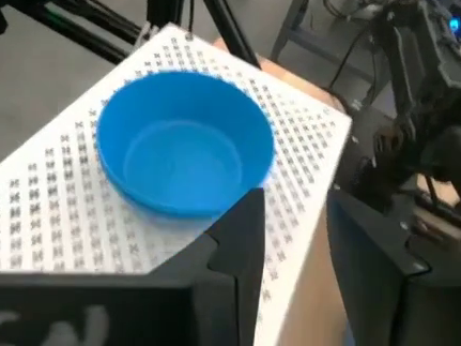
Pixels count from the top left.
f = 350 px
<question>How much does the wrist need to advance for the fingertips to be even with the blue bowl at (185, 132)? Report lengths in centimeters. Round it.</question>
<answer>18 centimeters</answer>
<question>In which direction and by how much should the end effector translate sideways to align with the blue bowl at (185, 132)? Report lengths in centimeters. Round it.</question>
<answer>Left: 8 centimeters</answer>
